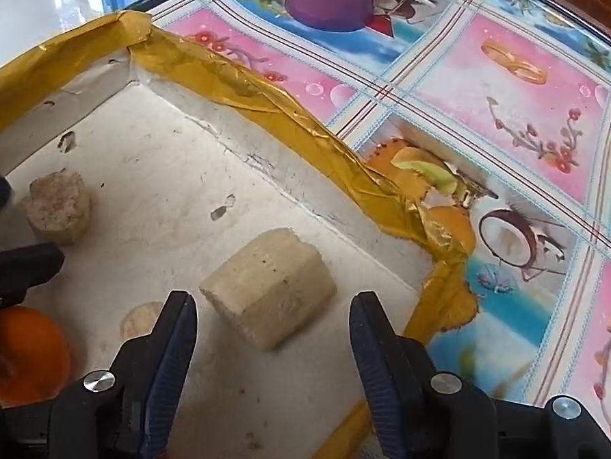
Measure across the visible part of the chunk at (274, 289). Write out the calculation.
True size ≈ 3.3 cm
Endpoints: (242, 249), (304, 326)
Apparent size = √((304 - 242)² + (326 - 249)²) = 99 px
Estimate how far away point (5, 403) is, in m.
0.105
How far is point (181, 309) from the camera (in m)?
0.108
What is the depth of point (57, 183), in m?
0.160
